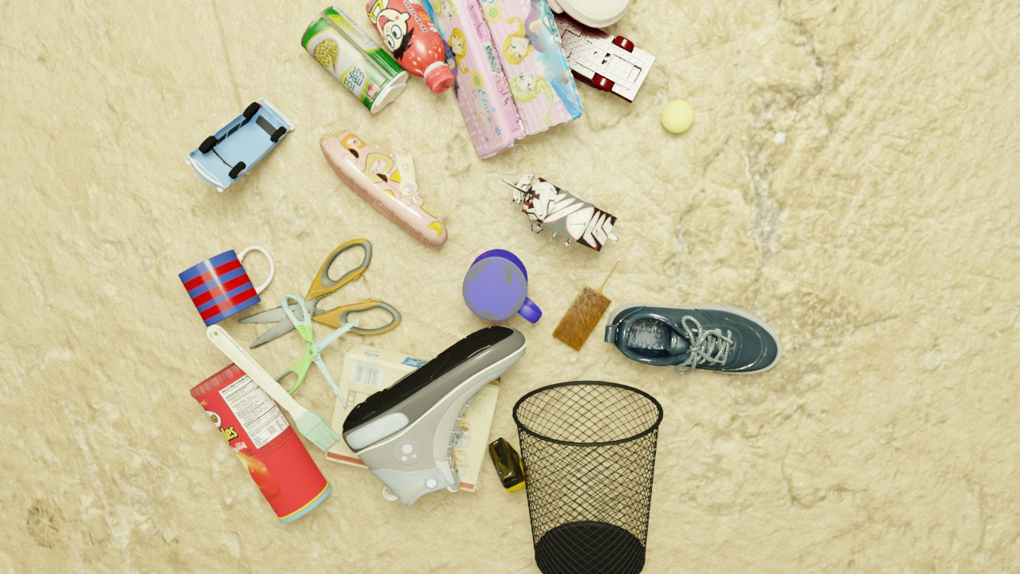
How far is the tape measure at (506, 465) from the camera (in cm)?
98.1
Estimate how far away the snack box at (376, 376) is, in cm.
97.8
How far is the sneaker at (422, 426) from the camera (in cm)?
90.9
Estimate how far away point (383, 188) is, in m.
0.877
